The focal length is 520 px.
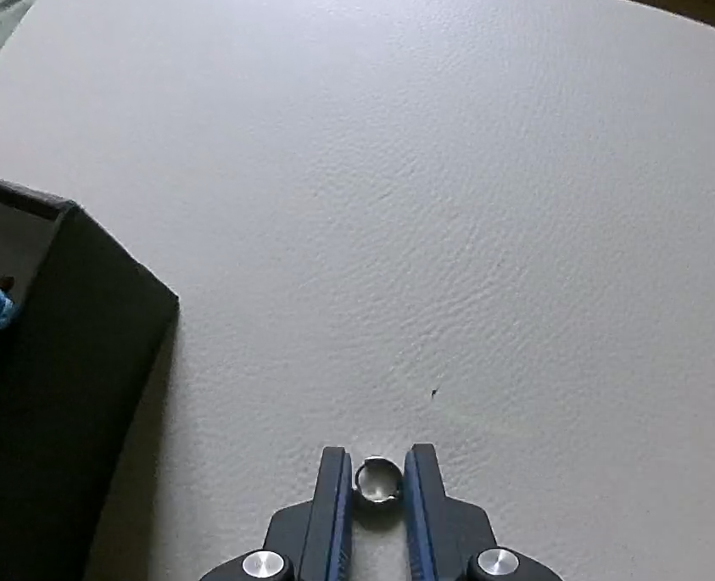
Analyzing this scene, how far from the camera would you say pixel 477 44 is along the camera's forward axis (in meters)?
0.164

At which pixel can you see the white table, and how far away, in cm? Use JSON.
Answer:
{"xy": [493, 172], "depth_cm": 14.6}

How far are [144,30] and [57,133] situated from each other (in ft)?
0.177

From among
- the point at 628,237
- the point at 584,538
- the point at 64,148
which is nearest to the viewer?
the point at 584,538

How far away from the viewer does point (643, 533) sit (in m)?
0.110

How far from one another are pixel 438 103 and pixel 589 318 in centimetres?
8.0

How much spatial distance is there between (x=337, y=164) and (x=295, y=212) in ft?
0.063

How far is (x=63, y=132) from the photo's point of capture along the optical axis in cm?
16.5

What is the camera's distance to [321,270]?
140mm

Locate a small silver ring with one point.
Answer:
(378,483)

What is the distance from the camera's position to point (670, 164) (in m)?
0.144

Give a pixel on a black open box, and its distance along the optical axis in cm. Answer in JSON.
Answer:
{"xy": [43, 393], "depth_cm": 8.9}

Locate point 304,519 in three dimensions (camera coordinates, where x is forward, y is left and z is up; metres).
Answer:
(0.089, 0.010, -0.042)

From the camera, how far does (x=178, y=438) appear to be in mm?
128

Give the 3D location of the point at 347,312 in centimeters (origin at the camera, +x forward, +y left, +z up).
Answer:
(13.6, 0.3, -0.6)

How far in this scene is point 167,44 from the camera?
6.87 inches

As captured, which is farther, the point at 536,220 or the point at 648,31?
the point at 648,31

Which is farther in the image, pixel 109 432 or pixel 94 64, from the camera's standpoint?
pixel 94 64

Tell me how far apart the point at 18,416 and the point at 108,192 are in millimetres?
92

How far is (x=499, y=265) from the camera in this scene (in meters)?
0.137
